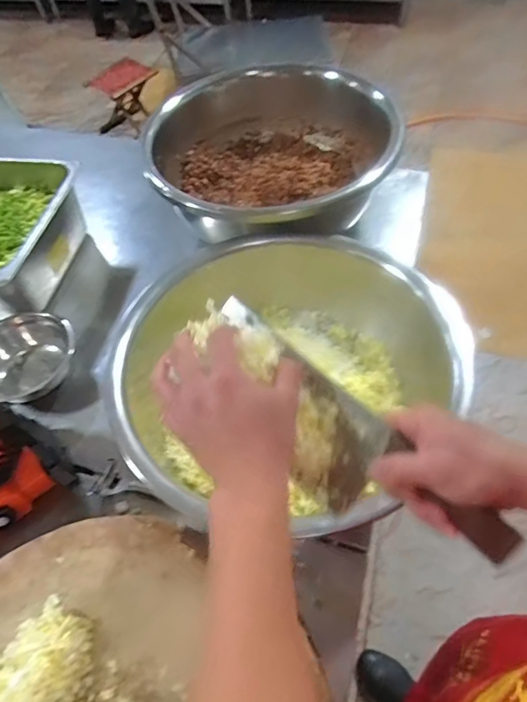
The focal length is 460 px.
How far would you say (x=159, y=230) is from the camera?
965 mm

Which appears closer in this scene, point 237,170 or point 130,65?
point 237,170

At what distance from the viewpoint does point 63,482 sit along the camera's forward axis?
2.028 ft

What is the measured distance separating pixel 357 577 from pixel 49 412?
0.508m

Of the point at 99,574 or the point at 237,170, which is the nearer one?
the point at 99,574

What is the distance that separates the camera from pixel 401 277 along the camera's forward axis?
0.670 meters

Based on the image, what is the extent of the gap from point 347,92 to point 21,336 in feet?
2.368

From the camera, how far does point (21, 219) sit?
85.2cm

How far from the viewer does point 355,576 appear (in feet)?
1.832

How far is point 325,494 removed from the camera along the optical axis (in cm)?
40.2

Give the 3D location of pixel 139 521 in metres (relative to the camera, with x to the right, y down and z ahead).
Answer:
(-0.143, 0.197, 0.529)

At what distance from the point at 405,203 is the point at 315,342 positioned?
0.457 meters

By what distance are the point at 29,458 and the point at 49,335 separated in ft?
0.769

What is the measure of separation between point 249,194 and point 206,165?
0.142m

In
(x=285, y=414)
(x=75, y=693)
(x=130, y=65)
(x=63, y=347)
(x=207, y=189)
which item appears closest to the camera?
(x=285, y=414)

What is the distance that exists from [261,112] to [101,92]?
190.0 cm

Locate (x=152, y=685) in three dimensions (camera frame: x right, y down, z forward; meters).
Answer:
(-0.110, 0.330, 0.453)

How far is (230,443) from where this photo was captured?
33.7 cm

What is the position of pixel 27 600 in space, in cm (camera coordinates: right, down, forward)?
(-25.7, 27.2, 50.2)

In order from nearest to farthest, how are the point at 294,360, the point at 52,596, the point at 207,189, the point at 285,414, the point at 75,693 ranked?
the point at 285,414 < the point at 294,360 < the point at 75,693 < the point at 52,596 < the point at 207,189

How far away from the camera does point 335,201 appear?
697 mm

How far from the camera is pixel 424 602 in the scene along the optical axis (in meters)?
1.225

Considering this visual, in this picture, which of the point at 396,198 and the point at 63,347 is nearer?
the point at 63,347
